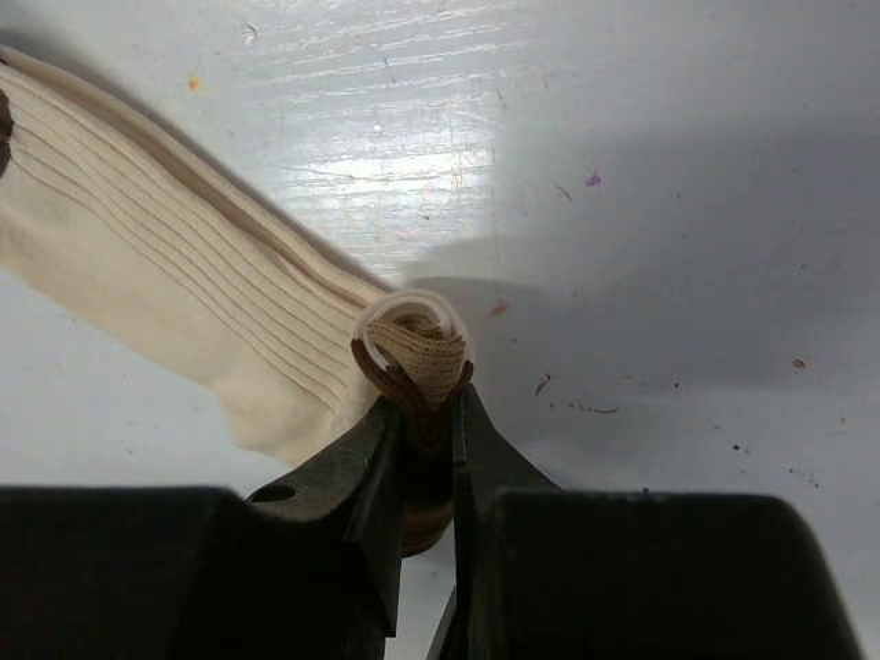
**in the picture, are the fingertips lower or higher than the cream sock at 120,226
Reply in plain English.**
The fingertips are lower in the picture.

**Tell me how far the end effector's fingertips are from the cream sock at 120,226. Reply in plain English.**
From the fingertips, the distance to the cream sock at 120,226 comes to 10 centimeters.

